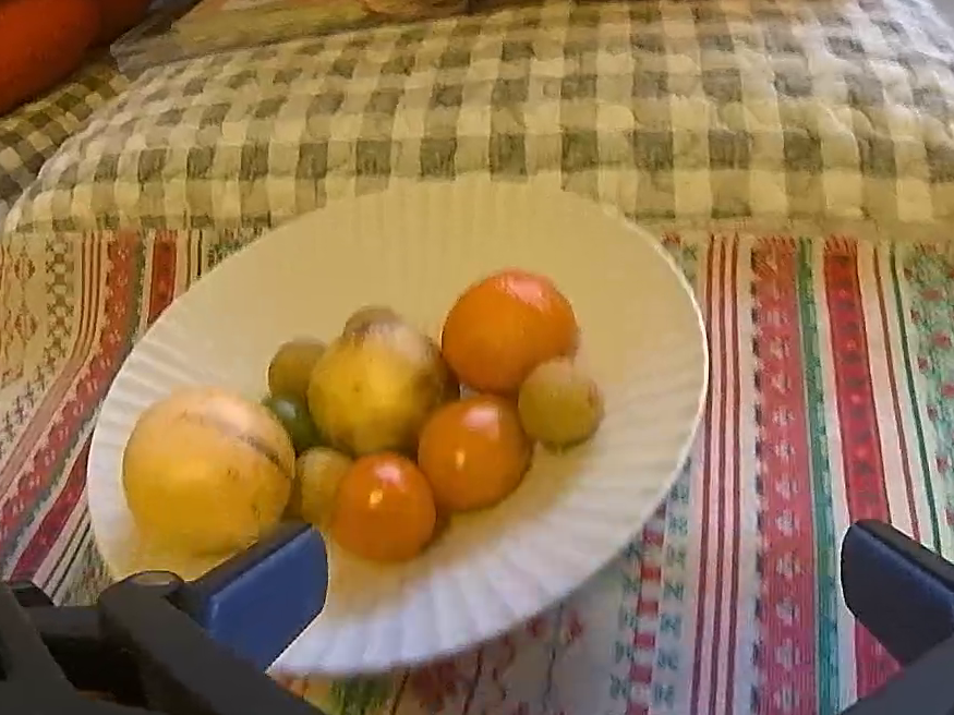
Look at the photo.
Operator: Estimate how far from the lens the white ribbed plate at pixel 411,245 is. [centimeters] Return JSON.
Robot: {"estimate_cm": 32.5}
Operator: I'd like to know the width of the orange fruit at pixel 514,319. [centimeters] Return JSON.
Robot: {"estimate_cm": 4.4}
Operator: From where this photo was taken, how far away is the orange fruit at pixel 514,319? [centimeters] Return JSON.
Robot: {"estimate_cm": 25.6}
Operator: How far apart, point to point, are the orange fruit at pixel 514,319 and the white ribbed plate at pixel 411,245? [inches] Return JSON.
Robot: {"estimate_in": 3.6}
